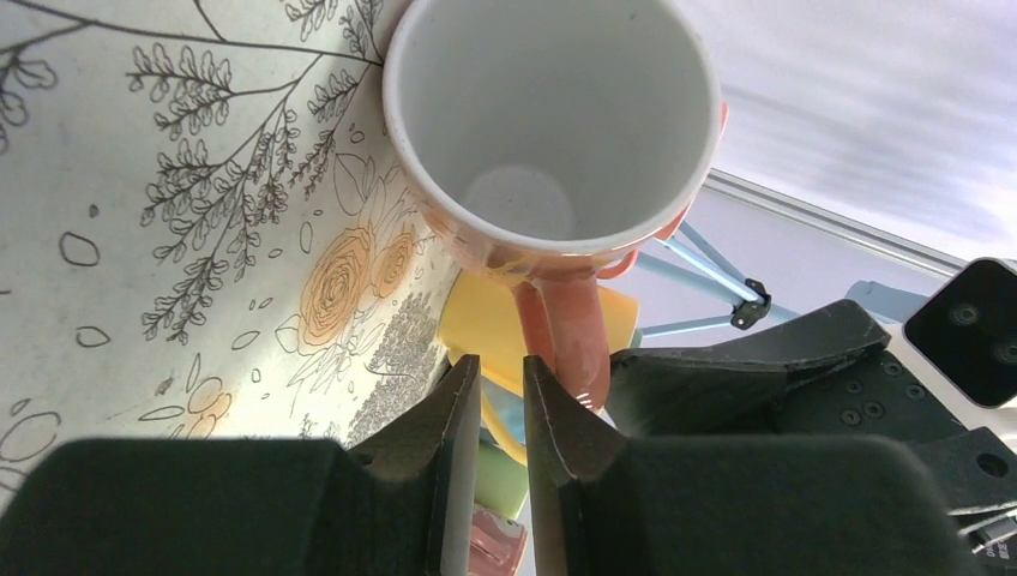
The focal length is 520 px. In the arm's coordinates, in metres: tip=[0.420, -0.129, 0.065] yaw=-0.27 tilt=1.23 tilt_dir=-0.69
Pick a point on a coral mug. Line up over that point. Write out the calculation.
Coral mug: pixel (552, 95)
Where the gripper would land: (337, 292)
Gap right in the picture ~ 0.081 m
Gap up in the picture ~ 0.012 m
Picture right, in the arm's axes = (cos(yaw), sin(yaw)) = (cos(-0.27), sin(-0.27)) = (0.964, -0.267)
Picture up, in the arm's axes = (-sin(yaw), cos(yaw)) = (0.267, 0.964)
Move = gap right * picture right + gap up * picture up = 0.081 * (0.964, -0.267) + 0.012 * (0.267, 0.964) = (0.081, -0.010) m
New position = tip + move = (0.420, -0.129) + (0.081, -0.010) = (0.501, -0.139) m
Distance to move = sqrt(0.081**2 + (-0.010)**2) = 0.082 m
Lined up to begin with (within 0.02 m)? 0.082 >= 0.02, so no
